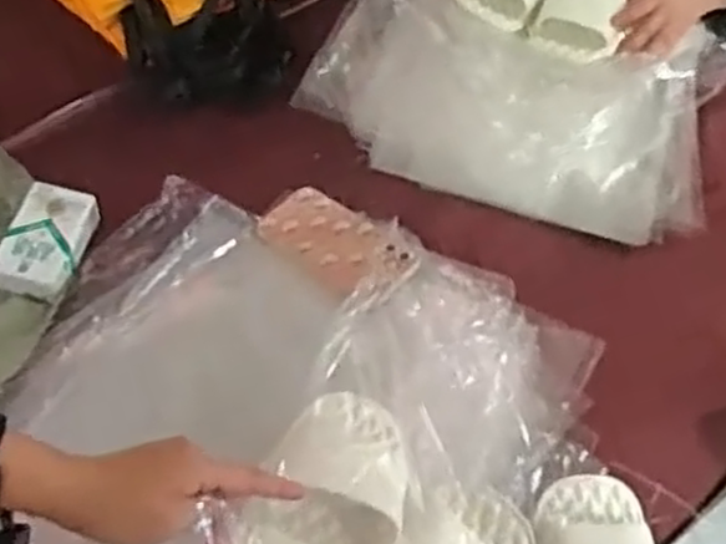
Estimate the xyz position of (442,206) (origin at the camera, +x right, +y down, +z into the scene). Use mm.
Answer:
(84, -70, 979)

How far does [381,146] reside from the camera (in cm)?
99.1

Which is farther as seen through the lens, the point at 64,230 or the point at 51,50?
the point at 51,50

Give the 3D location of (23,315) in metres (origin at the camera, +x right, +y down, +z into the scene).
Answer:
(-0.310, 0.040, 0.837)

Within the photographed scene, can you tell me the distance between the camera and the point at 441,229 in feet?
3.200

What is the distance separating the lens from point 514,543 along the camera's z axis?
0.735 meters

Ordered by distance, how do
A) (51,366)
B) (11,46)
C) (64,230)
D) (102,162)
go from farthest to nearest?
(11,46)
(102,162)
(64,230)
(51,366)

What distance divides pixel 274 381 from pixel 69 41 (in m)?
0.641

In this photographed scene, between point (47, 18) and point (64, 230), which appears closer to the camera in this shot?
point (64, 230)

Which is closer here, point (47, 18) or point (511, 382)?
point (511, 382)

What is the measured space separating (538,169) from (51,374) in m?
0.518

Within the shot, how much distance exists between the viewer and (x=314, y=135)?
99.7cm

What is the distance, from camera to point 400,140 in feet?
3.247

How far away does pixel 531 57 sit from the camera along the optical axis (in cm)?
101.4

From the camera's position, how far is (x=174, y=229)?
2.970 feet

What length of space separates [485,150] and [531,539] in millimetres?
407

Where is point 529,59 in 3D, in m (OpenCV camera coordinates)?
(0.182, -0.232, 1.011)

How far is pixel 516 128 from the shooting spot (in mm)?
962

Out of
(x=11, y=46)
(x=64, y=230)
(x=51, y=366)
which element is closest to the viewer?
(x=51, y=366)

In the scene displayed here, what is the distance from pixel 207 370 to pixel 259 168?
25.7cm

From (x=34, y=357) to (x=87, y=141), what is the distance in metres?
0.280

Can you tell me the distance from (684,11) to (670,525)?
596 mm

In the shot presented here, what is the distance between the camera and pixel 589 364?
0.825 meters
